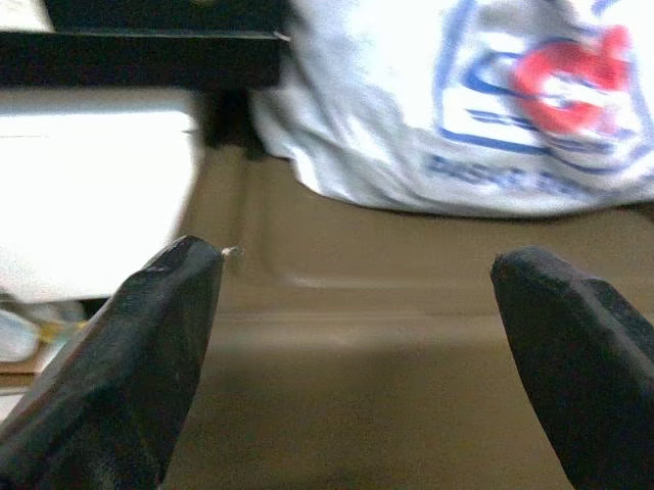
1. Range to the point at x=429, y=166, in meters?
about 0.274 m
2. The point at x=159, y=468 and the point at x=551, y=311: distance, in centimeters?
about 7.3 cm
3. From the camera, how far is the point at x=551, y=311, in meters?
about 0.076 m
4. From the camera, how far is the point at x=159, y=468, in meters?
about 0.068 m
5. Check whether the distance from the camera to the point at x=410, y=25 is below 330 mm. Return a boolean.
true
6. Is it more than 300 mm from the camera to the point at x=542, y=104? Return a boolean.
false
